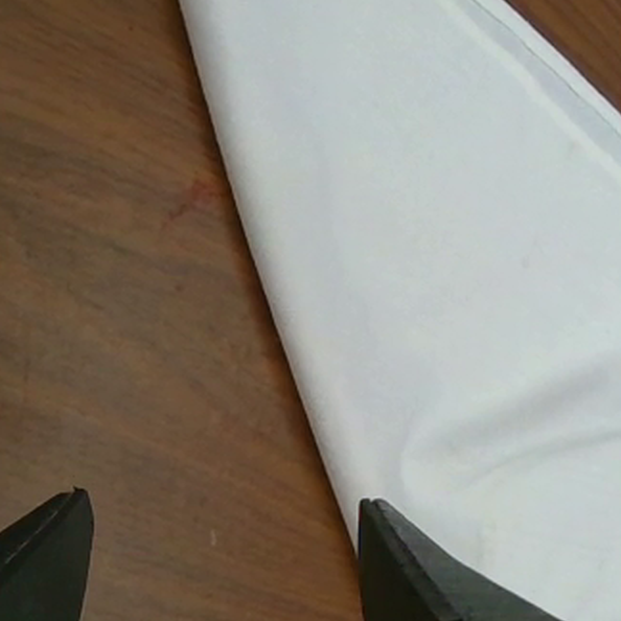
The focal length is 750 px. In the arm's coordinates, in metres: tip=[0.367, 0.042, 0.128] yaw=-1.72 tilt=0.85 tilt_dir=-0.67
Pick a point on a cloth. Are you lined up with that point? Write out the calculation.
Cloth: at (533, 336)
Spot straight below the gripper: (59, 422)
Error right in the image ≈ 0.227 m
Error up in the image ≈ 0.024 m
Image right, in the arm's axes = (cos(yaw), sin(yaw)) = (cos(-1.72), sin(-1.72)) = (-0.149, -0.989)
Image up, in the arm's axes = (-sin(yaw), cos(yaw)) = (0.989, -0.149)
Move = error right × image right + error up × image up = 0.227 × (-0.149, -0.989) + 0.024 × (0.989, -0.149) = (-0.010, -0.228) m
Goal = tip + move = (0.367, 0.042) + (-0.010, -0.228) = (0.357, -0.186) m
Distance to move = √((-0.010)² + (-0.228)²) = 0.228 m
Lined up (within 0.02 m)? 0.228 ≥ 0.02, so no
